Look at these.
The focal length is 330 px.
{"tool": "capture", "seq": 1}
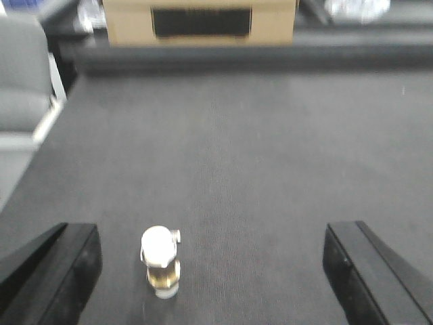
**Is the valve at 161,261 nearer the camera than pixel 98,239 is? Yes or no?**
no

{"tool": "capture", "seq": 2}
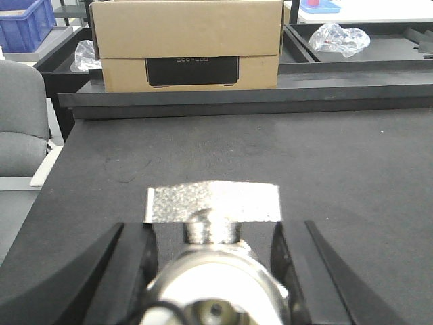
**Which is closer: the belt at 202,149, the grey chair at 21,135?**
the belt

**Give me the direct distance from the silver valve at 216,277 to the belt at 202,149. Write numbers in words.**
seven hundred thirty-seven millimetres

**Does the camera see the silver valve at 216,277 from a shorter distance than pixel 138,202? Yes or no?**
yes

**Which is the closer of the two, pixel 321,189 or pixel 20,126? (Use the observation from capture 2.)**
pixel 321,189

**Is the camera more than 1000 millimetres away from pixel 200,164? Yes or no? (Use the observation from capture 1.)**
no

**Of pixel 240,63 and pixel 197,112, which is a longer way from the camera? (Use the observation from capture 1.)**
pixel 240,63

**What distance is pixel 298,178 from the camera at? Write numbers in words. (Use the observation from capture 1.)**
five hundred eighty-four millimetres

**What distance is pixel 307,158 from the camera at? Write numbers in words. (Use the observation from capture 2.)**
seven hundred ninety-one millimetres

